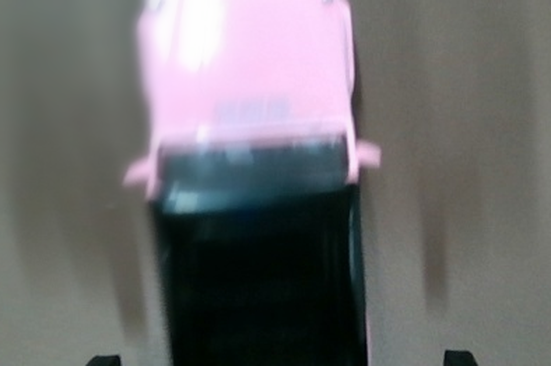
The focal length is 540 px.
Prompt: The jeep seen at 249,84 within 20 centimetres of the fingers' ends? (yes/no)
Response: yes

